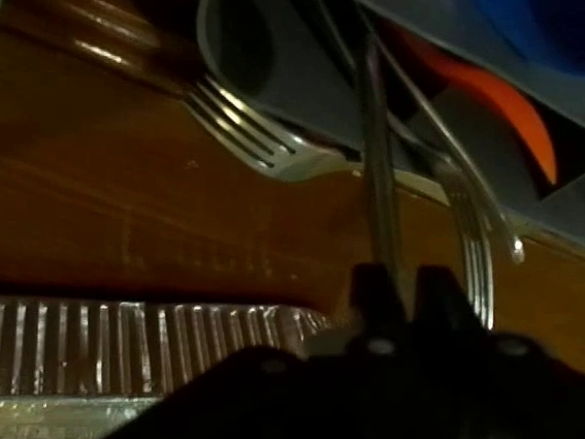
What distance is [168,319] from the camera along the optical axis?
1.283ft

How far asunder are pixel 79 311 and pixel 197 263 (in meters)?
0.06

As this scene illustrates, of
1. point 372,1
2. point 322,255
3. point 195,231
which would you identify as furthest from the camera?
point 322,255

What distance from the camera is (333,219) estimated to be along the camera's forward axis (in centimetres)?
36.0

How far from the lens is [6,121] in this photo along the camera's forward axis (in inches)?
10.53

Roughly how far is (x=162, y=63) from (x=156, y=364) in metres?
0.16

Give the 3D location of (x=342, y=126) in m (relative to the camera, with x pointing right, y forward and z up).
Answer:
(0.018, 0.281, 0.034)

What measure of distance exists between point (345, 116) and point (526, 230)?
0.14 metres

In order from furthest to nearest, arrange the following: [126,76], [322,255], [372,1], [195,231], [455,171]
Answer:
1. [322,255]
2. [195,231]
3. [455,171]
4. [126,76]
5. [372,1]

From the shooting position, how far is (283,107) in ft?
0.87

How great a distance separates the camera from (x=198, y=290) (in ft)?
1.32

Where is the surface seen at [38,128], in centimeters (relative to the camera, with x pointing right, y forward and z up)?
(-9.3, 27.3, 3.3)

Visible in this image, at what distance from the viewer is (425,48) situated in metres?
0.26

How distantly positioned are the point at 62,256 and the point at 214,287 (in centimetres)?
8.6

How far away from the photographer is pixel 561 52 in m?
0.29

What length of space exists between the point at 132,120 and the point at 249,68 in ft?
0.16

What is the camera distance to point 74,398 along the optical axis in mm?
331

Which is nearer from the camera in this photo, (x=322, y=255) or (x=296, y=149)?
(x=296, y=149)

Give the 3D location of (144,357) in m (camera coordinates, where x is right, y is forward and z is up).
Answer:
(-0.072, 0.365, -0.067)

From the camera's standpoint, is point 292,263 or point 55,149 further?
point 292,263

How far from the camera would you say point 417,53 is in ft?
0.88
